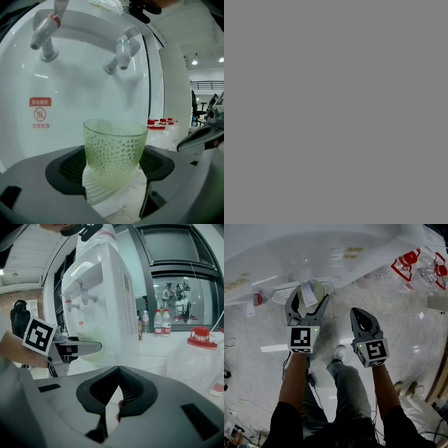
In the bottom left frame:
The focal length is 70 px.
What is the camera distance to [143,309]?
0.712 metres

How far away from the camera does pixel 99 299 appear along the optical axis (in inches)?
7.97

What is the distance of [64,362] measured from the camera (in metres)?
0.162

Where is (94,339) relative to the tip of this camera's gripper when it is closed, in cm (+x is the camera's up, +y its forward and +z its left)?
(3.9, 10.0, 6.0)

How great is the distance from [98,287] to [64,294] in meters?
0.208

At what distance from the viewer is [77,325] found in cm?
30.7

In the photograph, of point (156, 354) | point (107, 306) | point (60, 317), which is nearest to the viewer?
point (107, 306)

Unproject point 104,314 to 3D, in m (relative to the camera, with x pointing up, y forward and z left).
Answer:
(0.069, 0.209, 0.026)

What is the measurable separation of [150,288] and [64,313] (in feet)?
2.309

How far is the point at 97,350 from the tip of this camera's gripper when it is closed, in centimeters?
9.1

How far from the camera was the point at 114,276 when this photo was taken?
139 mm

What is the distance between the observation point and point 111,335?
18.4 cm

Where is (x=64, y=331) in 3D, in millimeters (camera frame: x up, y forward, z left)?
(104, 1641, 1289)

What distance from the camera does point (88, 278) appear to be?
0.186 meters

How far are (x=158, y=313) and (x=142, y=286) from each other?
1.279ft

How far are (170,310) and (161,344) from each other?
55.6cm

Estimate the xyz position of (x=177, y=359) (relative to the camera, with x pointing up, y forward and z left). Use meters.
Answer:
(-0.124, 0.226, -0.321)

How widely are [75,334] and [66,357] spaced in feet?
0.560

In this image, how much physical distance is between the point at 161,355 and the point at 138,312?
0.618 m

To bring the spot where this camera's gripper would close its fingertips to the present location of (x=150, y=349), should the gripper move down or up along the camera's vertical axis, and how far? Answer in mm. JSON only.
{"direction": "down", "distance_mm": 41}

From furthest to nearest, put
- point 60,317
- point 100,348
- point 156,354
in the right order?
point 60,317 → point 156,354 → point 100,348

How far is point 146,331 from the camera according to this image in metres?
0.598

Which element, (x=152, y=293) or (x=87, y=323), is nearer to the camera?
(x=87, y=323)

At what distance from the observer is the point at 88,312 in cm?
24.5

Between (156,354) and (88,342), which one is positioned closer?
(88,342)

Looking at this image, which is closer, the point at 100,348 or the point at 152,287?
the point at 100,348

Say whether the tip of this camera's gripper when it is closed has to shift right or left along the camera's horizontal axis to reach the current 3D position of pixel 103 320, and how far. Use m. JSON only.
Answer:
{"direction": "left", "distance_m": 0.036}
